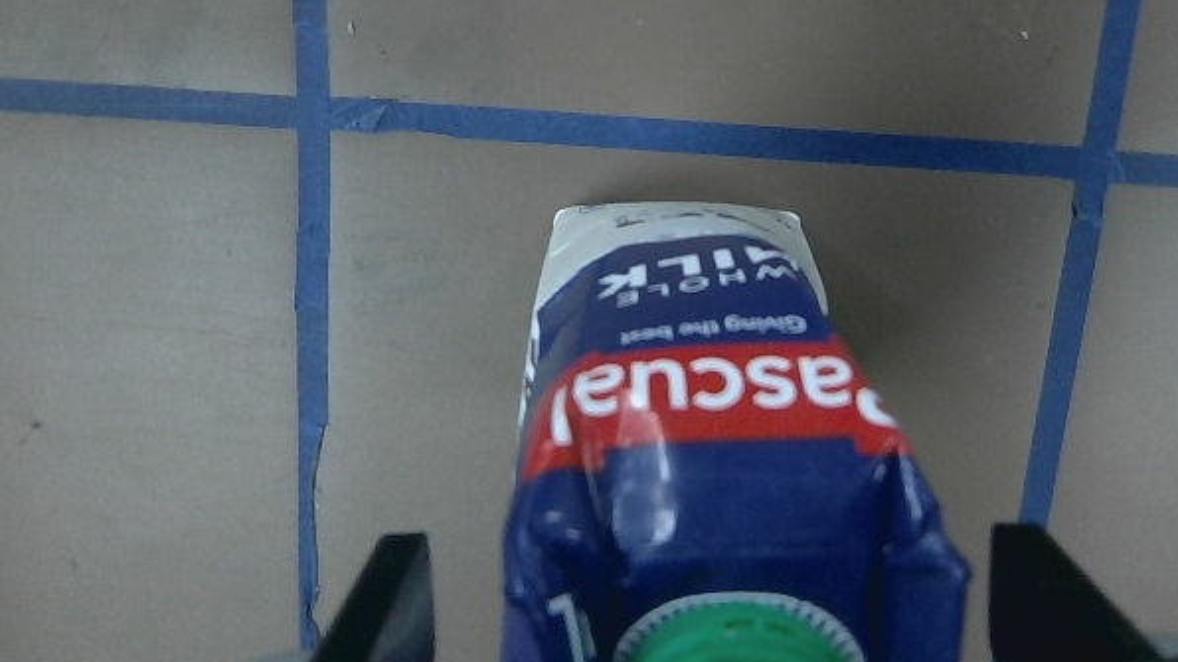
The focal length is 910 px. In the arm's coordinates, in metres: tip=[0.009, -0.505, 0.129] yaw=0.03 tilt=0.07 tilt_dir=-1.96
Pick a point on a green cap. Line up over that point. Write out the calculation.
Green cap: pixel (761, 641)
Going straight down, the gripper lands at: (687, 337)
Gap right in the image: about 0.004 m
Gap up in the image: about 0.019 m, ignoring height (the point only appears below the landing spot because of the viewpoint)
Image right, in the arm's axes = (cos(yaw), sin(yaw)) = (cos(0.03), sin(0.03)) = (1.000, 0.030)
Image up, in the arm's axes = (-sin(yaw), cos(yaw)) = (-0.030, 1.000)
Move = gap right * image right + gap up * image up = 0.004 * (1.000, 0.030) + 0.019 * (-0.030, 1.000) = (0.003, 0.019) m
Goal = tip + move = (0.009, -0.505) + (0.003, 0.019) = (0.012, -0.486) m
Distance to move = sqrt(0.003^2 + 0.019^2) = 0.019 m
Lined up before the move (within 0.02 m)? 0.019 < 0.02, so yes
